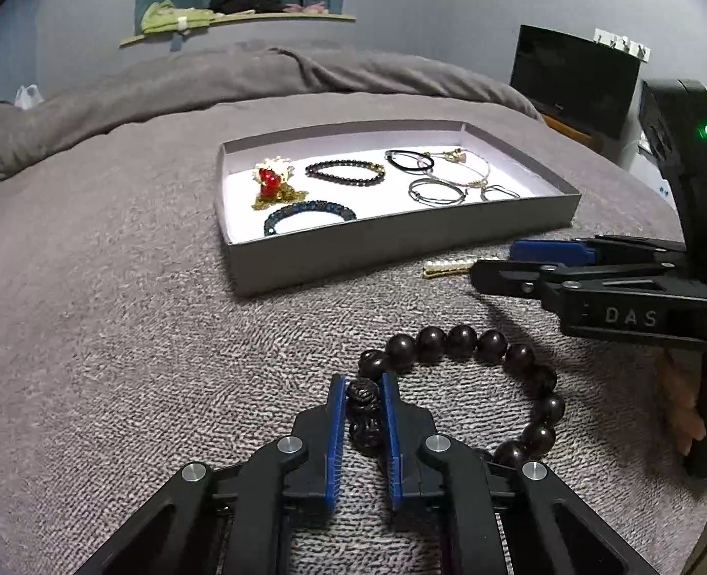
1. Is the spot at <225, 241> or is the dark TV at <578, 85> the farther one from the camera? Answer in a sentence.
The dark TV at <578, 85> is the farther one.
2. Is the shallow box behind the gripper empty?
No, it is not.
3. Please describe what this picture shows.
A black gripper with blue inner pads is positioned around part of a dark beaded bracelet on a grey textured fabric surface, with a shallow box of jewellery behind it and a second gripper at the right.
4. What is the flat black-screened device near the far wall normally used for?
Watching television or video.
